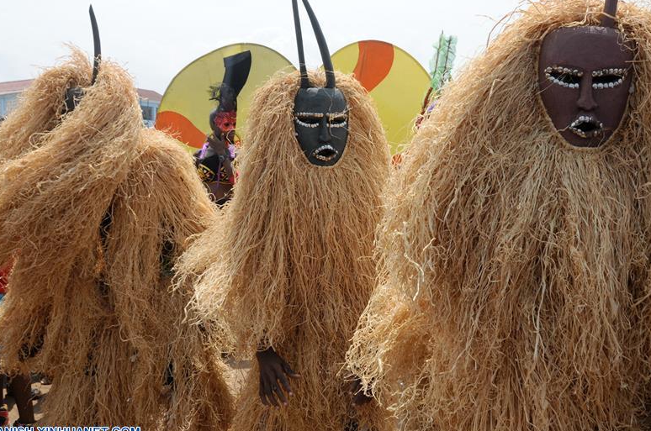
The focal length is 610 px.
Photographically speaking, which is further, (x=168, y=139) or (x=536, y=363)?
(x=168, y=139)

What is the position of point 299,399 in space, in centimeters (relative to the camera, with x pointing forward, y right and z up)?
(243, -10, -73)

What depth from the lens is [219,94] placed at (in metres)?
4.60

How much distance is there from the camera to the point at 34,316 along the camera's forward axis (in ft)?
10.1

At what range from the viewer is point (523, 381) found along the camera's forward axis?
1541mm

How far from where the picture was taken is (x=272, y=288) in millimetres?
2299

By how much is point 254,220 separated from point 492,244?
1043 millimetres

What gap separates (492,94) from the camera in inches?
62.9

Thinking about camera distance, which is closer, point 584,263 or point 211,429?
point 584,263

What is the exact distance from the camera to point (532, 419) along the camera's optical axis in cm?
152

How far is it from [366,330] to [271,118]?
886 mm

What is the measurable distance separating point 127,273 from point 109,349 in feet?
1.27

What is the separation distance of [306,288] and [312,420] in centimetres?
53

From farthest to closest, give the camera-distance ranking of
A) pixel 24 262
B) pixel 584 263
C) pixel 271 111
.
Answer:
1. pixel 24 262
2. pixel 271 111
3. pixel 584 263

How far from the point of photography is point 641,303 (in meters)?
1.52

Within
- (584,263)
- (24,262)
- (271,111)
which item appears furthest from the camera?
(24,262)

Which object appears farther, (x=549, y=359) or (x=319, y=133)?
(x=319, y=133)

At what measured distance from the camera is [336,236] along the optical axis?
236 cm

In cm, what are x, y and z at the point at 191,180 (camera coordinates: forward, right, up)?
(306, -67, 18)

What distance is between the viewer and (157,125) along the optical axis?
5.35m

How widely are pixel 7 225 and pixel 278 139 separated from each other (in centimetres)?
132

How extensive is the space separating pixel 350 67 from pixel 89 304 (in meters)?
3.23

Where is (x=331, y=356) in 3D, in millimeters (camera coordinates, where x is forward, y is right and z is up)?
(2400, 25, -552)
